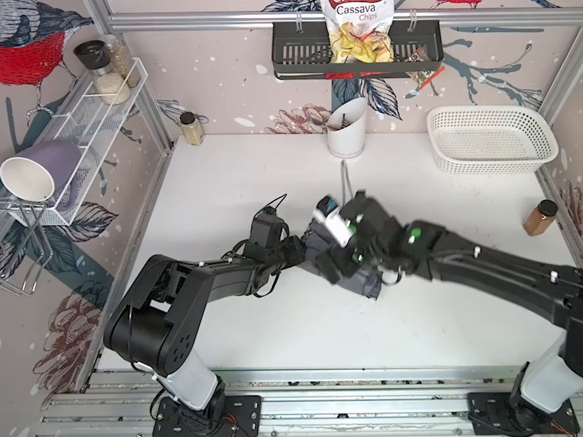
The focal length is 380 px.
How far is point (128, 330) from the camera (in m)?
0.466
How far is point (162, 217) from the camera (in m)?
1.065
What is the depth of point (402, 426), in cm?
73.8
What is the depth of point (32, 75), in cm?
74.9
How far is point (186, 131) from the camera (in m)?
1.192
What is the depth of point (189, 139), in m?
1.234
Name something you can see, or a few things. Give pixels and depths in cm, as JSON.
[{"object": "small yellow spice jar", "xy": [192, 127], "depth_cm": 118.2}, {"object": "clear glass jar", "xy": [122, 62], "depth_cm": 86.7}, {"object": "purple white cup", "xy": [33, 176], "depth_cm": 62.2}, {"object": "red handled brush", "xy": [415, 93], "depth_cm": 117.8}, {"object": "black lid spice jar", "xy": [96, 55], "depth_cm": 79.1}, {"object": "white perforated plastic basket", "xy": [466, 139], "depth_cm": 123.1}]
